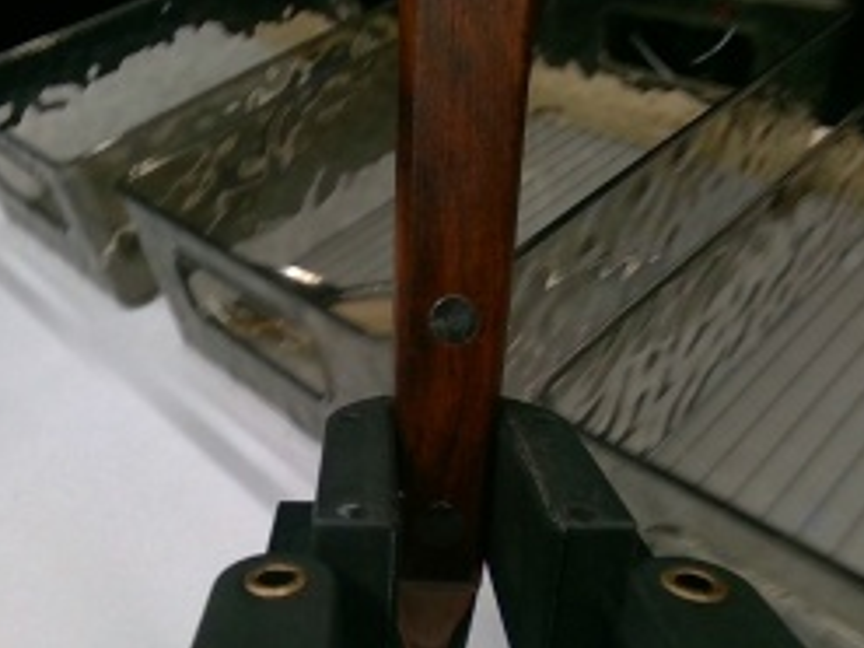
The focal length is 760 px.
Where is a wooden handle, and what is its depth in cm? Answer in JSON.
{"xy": [463, 19], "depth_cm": 7.1}
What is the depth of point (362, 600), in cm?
7.1
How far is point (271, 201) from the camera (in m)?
0.337
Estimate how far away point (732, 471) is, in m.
0.242
